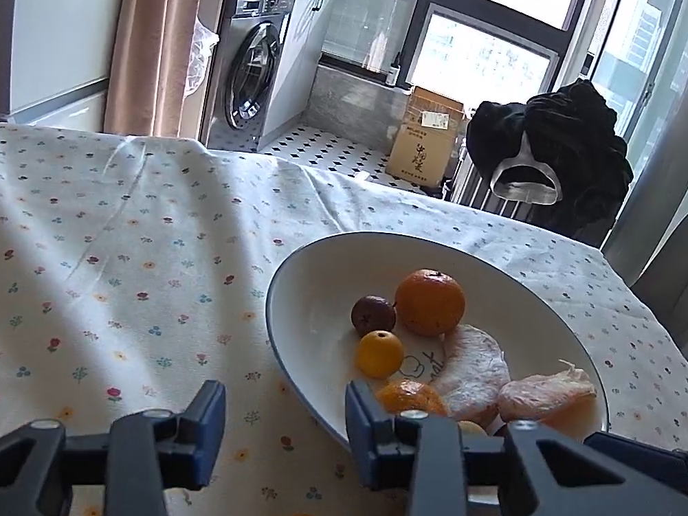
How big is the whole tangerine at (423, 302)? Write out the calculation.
Actual size ≈ 4.5 cm
Edge pixels: (394, 302), (465, 302)
Apparent size = 465 - 394 = 71 px
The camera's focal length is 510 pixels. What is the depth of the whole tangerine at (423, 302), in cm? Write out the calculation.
Depth = focal length * actual size / apparent size = 510 * 4.5 / 71 = 32.3 cm
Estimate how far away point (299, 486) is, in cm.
21.7
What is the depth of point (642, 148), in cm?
124.1
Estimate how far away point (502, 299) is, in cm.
33.1
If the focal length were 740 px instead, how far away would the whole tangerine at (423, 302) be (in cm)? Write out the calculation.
Depth = focal length * actual size / apparent size = 740 * 4.5 / 71 = 46.9 cm
